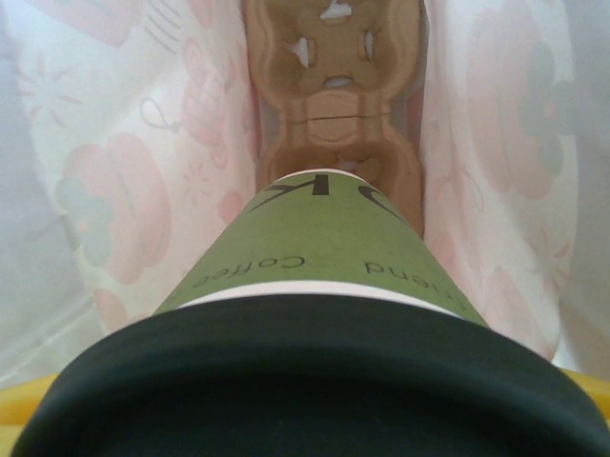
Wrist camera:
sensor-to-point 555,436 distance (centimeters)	5.5
